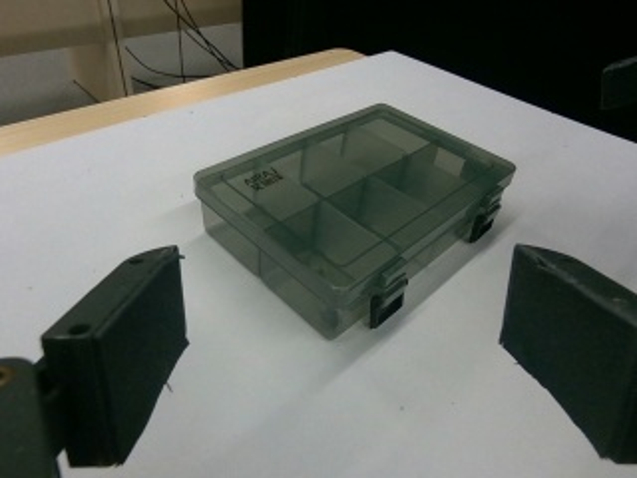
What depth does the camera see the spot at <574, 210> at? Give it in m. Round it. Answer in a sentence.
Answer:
Seen from the camera, the spot at <574, 210> lies at a depth of 0.37m.
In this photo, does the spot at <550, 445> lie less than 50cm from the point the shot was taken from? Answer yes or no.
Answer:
yes
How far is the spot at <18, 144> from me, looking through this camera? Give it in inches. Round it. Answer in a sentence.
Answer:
The z-distance from the camera to the spot at <18, 144> is 16in.
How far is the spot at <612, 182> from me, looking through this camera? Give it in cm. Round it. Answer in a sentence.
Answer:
In camera coordinates, the spot at <612, 182> has a depth of 41cm.
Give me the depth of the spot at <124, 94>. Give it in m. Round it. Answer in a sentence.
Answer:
The camera sees the spot at <124, 94> at a depth of 1.67m.
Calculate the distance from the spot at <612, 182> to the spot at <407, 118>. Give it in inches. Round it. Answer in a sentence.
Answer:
A string stretched from the spot at <612, 182> to the spot at <407, 118> would measure 8in.
